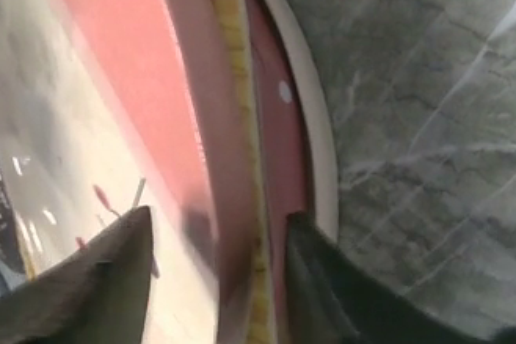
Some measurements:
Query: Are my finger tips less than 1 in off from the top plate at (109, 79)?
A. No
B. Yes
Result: A
